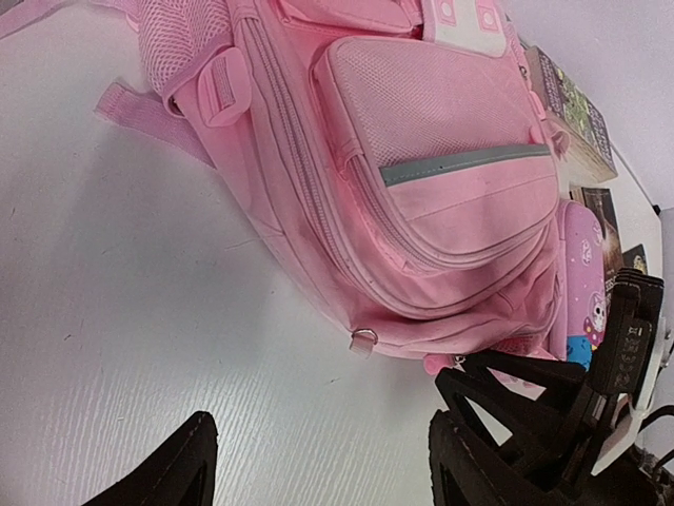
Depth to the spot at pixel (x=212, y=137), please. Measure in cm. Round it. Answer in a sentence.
The range from the camera to the spot at pixel (x=212, y=137) is 17 centimeters.
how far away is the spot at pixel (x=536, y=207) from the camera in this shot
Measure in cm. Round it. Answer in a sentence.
Seen from the camera, the spot at pixel (x=536, y=207) lies at a depth of 22 centimeters.
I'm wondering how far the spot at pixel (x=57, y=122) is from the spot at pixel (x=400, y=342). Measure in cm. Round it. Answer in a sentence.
The vector from the spot at pixel (x=400, y=342) to the spot at pixel (x=57, y=122) has a length of 25 centimeters.
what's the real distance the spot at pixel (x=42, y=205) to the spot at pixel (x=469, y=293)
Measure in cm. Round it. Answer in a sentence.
The straight-line distance between the spot at pixel (x=42, y=205) and the spot at pixel (x=469, y=293) is 27 centimeters.
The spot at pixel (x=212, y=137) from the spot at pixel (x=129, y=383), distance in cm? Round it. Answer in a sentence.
As the crow flies, the spot at pixel (x=212, y=137) to the spot at pixel (x=129, y=383) is 15 centimeters.
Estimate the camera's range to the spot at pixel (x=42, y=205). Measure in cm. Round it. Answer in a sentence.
As far as I can tell, the spot at pixel (x=42, y=205) is 17 centimeters from the camera.
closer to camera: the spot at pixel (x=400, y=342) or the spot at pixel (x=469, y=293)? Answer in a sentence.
In the comparison between the spot at pixel (x=400, y=342) and the spot at pixel (x=469, y=293), the closer to the camera is the spot at pixel (x=400, y=342).
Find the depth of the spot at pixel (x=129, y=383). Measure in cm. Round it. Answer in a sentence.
From the lens, the spot at pixel (x=129, y=383) is about 18 centimeters away.
